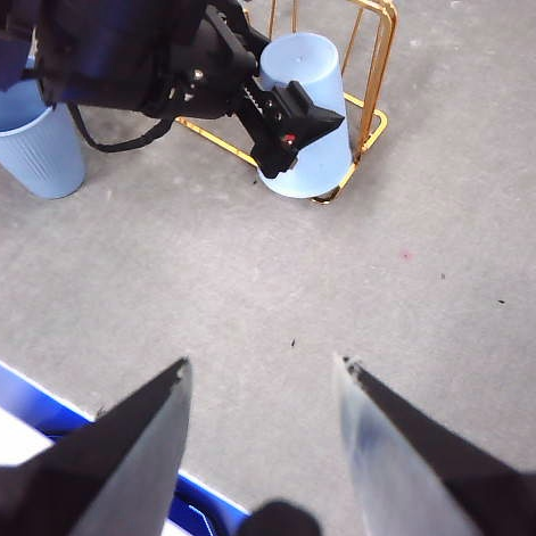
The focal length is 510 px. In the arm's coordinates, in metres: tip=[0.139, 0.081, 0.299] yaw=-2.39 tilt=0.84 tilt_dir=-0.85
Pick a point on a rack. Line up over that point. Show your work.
Rack: pixel (377, 68)
Where the gripper would land: (255, 488)
Offset right in the image ≈ 0.085 m
Offset up in the image ≈ 0.297 m
Image right, in the arm's axes = (cos(yaw), sin(yaw)) = (cos(-2.39), sin(-2.39)) = (-0.731, -0.683)
Image up, in the arm's axes = (-sin(yaw), cos(yaw)) = (0.683, -0.731)
Move = offset right * image right + offset up * image up = 0.085 * (-0.731, -0.683) + 0.297 * (0.683, -0.731) = (0.141, -0.275) m
Target = tip + move = (0.139, 0.081) + (0.141, -0.275) = (0.280, -0.194) m
Length of the move = sqrt(0.141^2 + (-0.275)^2) = 0.309 m
Lined up before the move (within 0.02 m)? 0.309 >= 0.02, so no
